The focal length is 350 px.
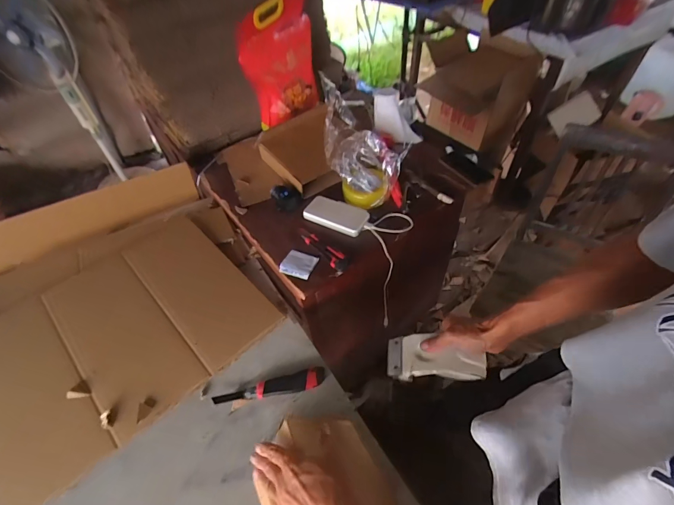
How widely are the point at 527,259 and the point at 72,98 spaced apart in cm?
235.9

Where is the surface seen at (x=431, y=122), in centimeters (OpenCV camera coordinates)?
(57.3, -78.9, 212.4)

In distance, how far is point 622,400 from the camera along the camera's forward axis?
0.276 meters

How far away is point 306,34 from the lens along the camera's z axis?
1.145 metres

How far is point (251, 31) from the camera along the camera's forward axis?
990 mm

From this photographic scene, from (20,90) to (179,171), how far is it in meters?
1.391

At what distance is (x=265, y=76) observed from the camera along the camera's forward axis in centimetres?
108.2

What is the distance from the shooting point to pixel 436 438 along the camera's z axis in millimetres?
1279

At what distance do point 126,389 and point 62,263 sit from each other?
424 millimetres

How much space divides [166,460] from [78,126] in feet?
7.242

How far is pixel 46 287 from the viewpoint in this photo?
87.0cm

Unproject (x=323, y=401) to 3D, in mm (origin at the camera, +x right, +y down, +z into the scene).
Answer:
(-28, 293, 688)

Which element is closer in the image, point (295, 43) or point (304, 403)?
point (304, 403)

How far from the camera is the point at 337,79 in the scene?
1492 millimetres

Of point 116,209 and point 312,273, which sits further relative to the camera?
point 116,209

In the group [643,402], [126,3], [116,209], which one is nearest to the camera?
[643,402]

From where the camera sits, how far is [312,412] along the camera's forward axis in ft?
2.229

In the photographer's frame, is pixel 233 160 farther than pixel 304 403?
Yes

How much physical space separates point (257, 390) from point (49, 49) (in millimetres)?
1938

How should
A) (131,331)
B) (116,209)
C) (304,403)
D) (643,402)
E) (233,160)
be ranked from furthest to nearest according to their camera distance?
(233,160) → (116,209) → (131,331) → (304,403) → (643,402)

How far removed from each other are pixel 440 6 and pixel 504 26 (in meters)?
0.637

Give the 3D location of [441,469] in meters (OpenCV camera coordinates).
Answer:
(0.373, 0.774, 1.248)

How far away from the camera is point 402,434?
4.284 ft
